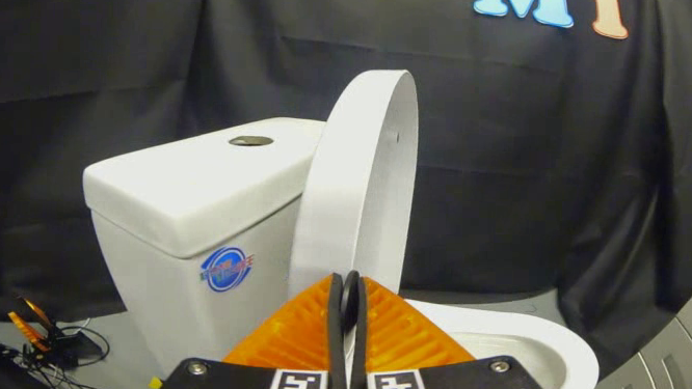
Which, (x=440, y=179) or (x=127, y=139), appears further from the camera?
(x=440, y=179)

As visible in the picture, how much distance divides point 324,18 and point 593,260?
1419 mm

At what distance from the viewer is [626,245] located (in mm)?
879

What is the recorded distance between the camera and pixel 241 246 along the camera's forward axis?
223 millimetres

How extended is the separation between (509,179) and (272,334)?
1.078 metres

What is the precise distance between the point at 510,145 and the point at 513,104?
153 mm

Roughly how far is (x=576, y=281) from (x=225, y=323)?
1407 mm

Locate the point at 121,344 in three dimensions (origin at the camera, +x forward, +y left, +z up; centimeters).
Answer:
(68.6, 60.1, -50.5)

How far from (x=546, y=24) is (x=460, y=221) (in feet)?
2.715

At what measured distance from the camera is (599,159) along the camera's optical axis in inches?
37.59

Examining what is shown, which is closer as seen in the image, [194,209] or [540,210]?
[194,209]

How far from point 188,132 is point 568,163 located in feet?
4.291

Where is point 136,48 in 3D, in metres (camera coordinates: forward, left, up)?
(0.770, 0.625, 0.458)

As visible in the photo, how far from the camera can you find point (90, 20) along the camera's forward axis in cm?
59.6

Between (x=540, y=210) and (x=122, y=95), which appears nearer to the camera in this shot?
(x=122, y=95)

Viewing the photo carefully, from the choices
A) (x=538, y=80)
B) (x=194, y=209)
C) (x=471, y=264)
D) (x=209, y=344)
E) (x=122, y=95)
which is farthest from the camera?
(x=471, y=264)

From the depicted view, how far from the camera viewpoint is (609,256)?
3.110 ft

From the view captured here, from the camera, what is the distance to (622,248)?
891 mm

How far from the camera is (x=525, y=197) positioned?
1.041 meters

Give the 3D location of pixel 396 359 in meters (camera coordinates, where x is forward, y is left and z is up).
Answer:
(0.092, -0.014, -0.059)

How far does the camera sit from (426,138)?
3.322ft

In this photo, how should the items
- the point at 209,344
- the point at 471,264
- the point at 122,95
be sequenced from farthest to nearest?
the point at 471,264 → the point at 122,95 → the point at 209,344

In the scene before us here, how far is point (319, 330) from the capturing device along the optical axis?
111 mm
